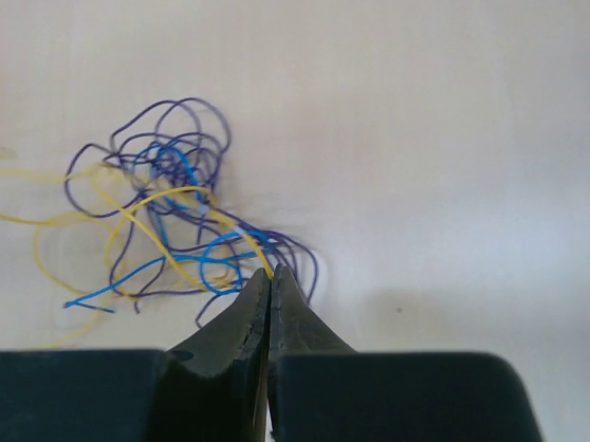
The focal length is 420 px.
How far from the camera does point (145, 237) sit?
28.6 centimetres

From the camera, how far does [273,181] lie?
10.47 inches

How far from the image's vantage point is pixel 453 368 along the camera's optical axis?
1.30 inches

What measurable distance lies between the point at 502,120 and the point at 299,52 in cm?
13.3

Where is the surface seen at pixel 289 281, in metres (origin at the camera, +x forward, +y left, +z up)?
(0.126, 0.002, -0.018)

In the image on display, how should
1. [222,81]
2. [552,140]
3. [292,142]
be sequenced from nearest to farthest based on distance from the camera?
[552,140]
[292,142]
[222,81]

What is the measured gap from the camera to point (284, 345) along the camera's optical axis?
80 mm

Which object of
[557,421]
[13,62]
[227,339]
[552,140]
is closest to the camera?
[227,339]

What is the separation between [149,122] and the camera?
0.992 ft

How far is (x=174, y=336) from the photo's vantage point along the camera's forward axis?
0.267 meters

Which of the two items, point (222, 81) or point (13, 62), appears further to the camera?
point (13, 62)

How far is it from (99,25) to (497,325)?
35.8 centimetres

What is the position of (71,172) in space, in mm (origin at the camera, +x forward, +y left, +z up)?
(315, 171, 37)

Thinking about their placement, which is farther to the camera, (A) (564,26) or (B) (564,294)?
(A) (564,26)

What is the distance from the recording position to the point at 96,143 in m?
0.313

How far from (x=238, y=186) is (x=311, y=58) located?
9.6cm

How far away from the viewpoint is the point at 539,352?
0.683ft

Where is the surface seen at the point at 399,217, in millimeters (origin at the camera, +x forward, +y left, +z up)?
(240, -59, 2)

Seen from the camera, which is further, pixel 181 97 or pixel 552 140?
pixel 181 97

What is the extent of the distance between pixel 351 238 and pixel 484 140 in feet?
0.303

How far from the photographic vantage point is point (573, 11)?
232 millimetres

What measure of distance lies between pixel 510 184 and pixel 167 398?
9.14 inches

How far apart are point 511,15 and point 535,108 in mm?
59
